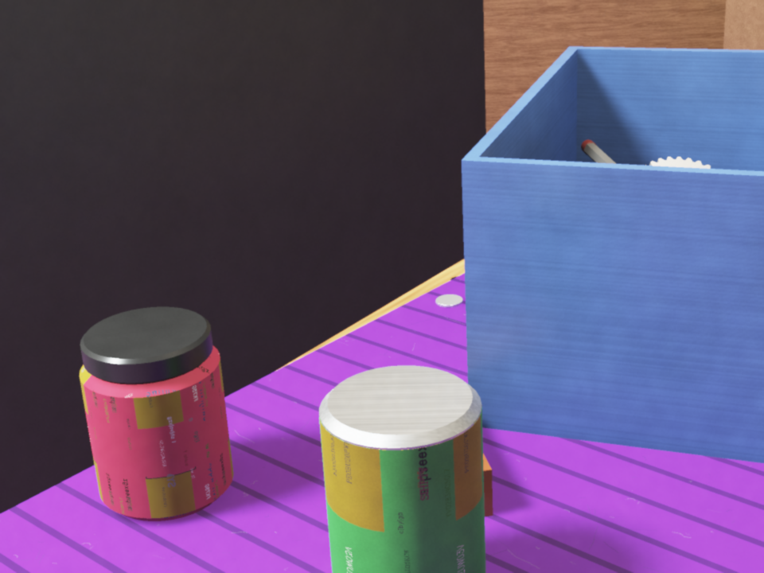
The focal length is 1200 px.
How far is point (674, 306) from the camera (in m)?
0.67
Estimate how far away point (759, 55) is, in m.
0.88
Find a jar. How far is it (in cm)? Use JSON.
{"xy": [156, 413], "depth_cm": 63.0}
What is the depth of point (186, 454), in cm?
64.5
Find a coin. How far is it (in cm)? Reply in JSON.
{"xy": [449, 301], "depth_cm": 91.1}
